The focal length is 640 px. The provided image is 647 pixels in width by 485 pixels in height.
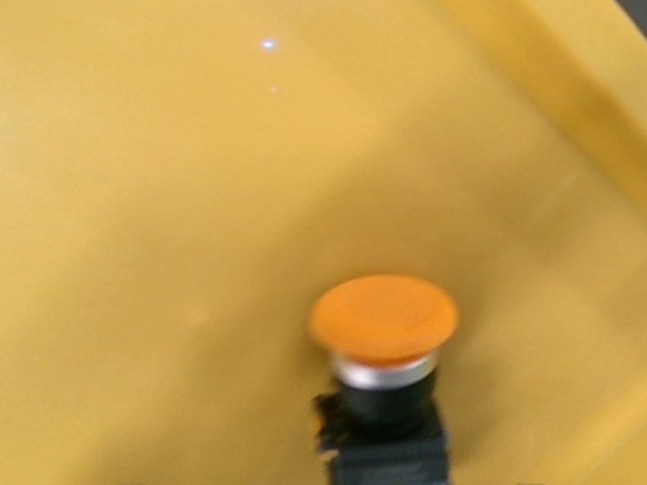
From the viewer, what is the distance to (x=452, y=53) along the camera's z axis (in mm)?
171

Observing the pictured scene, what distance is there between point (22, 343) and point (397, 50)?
0.135m

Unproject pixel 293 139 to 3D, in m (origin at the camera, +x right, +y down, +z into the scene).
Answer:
(-0.008, -0.028, 0.176)

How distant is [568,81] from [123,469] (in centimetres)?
17.7

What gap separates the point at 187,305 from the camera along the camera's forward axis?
0.190 meters

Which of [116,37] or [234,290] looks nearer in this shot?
[116,37]

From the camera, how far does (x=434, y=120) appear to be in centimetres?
17.6

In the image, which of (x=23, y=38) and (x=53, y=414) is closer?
(x=23, y=38)

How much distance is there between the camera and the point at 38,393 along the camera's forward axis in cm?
19.6

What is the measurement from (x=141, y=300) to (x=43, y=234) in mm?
32

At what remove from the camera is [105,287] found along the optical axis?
18.6 cm

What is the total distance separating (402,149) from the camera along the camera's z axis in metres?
0.178

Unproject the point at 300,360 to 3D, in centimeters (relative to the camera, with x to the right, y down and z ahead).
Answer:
(-0.7, 3.7, 19.8)

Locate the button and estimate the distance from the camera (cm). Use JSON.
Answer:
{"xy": [386, 379], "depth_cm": 16.4}

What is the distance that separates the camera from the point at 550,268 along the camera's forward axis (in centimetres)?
19.2

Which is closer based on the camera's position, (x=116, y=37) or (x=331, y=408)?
(x=116, y=37)

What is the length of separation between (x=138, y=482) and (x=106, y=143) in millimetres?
111

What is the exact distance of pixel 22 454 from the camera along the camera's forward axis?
203 millimetres

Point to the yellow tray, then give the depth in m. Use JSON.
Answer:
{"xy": [75, 133], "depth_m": 0.172}
